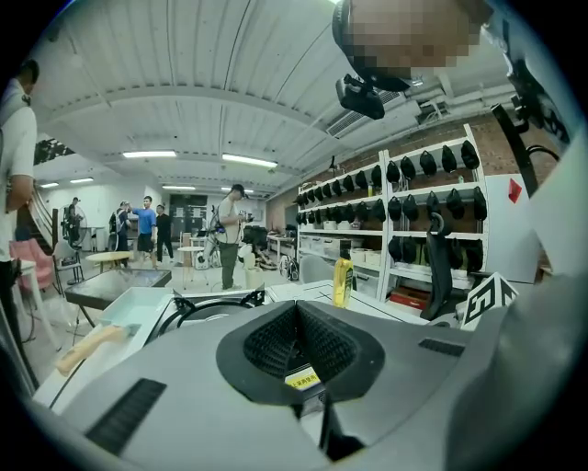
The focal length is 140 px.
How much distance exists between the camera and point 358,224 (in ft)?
6.99

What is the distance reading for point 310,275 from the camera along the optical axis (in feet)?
3.85

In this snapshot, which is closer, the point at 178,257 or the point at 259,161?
the point at 259,161

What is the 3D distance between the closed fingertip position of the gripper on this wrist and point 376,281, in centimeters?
184.2

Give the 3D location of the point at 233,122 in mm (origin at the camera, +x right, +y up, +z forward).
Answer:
(-1073, 2017, 2022)

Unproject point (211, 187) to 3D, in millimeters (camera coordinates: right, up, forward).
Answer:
(-3114, 1787, 4763)

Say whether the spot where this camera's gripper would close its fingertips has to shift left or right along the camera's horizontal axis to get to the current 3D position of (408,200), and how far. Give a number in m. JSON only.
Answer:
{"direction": "right", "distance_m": 1.175}

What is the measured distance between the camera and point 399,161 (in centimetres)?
126.6

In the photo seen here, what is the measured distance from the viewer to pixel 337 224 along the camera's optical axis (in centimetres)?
224.4

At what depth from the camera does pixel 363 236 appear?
2.24 meters

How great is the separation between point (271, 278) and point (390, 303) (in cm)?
219.4

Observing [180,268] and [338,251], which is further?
[180,268]

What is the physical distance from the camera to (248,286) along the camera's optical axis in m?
2.05

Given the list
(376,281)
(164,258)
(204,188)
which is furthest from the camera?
(204,188)

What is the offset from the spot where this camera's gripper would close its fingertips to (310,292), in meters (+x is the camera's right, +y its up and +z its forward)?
(0.057, -0.168, 0.391)

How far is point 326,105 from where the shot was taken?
1667mm

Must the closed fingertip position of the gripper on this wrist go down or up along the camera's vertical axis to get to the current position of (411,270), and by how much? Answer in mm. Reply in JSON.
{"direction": "down", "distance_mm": 342}

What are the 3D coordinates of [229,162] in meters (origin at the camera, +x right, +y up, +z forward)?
(-1.679, 1.883, 3.253)

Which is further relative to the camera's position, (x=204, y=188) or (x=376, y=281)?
(x=204, y=188)

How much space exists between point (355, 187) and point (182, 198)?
575.5cm

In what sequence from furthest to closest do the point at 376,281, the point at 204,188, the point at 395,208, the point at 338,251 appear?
the point at 204,188 > the point at 338,251 > the point at 376,281 > the point at 395,208

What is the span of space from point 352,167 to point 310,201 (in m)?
1.13

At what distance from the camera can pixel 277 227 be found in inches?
205.18

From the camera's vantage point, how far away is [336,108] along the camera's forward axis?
168.9cm

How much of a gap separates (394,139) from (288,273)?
3.17 metres

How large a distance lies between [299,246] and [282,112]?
2.60 meters

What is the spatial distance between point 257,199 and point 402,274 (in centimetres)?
487.6
